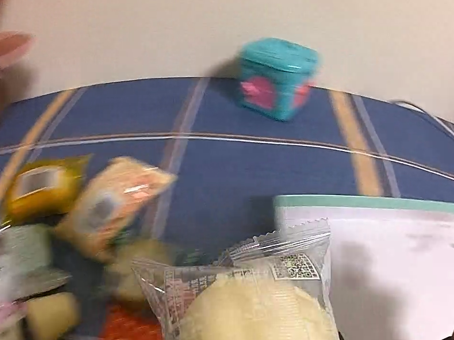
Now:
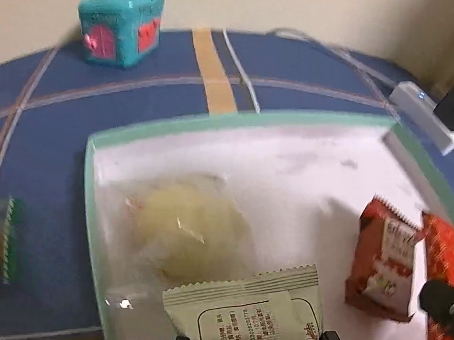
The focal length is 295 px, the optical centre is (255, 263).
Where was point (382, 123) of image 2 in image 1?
out of view
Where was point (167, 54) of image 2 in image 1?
[313, 113]
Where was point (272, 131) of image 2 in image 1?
[409, 214]
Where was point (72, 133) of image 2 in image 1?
[242, 178]
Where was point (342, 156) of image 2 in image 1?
[452, 239]
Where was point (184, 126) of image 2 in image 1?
[349, 201]
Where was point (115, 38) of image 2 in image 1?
[275, 92]
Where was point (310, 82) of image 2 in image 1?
[430, 163]
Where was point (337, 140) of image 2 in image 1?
[450, 223]
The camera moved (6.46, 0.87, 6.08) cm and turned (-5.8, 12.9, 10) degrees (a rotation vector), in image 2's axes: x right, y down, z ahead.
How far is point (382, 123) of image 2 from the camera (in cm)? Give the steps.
Same point in image 1: out of view, so can't triangulate
Depth ≈ 25.8 cm
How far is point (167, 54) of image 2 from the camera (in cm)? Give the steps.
Same point in image 1: (313, 113)
Lens distortion: too large to triangulate
Depth ≈ 26.8 cm
